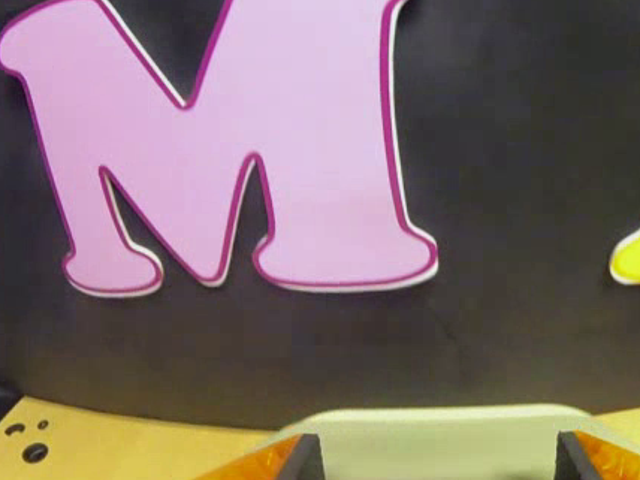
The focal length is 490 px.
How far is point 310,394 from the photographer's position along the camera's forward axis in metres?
0.503

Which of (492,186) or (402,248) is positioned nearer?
(492,186)

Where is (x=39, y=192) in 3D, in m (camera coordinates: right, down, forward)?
(-0.265, -0.048, 0.390)

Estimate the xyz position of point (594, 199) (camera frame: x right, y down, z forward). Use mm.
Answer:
(208, -36, 325)

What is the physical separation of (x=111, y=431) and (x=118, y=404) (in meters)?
0.109

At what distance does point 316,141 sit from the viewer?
0.332 metres

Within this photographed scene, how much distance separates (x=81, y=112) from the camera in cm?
34.0

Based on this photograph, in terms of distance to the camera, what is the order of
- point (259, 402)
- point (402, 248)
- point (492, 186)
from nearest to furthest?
point (492, 186), point (402, 248), point (259, 402)

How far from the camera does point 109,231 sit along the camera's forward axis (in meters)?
0.399

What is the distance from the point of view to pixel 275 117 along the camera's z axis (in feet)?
1.069

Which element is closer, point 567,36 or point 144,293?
point 567,36

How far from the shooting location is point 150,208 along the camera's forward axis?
1.251 feet

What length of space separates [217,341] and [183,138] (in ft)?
0.767

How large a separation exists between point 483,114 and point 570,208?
0.112 m

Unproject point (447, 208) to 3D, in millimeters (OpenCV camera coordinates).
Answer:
(95, -27, 349)

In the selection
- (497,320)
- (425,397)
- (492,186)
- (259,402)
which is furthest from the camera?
(259,402)

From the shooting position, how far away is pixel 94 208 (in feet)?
1.271

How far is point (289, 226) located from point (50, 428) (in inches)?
27.20

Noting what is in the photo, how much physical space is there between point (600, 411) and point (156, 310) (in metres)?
0.524

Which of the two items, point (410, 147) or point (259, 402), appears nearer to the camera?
point (410, 147)

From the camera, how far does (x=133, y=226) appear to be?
0.394m

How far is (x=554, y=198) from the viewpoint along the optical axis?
13.04 inches

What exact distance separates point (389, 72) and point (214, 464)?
23.30 inches
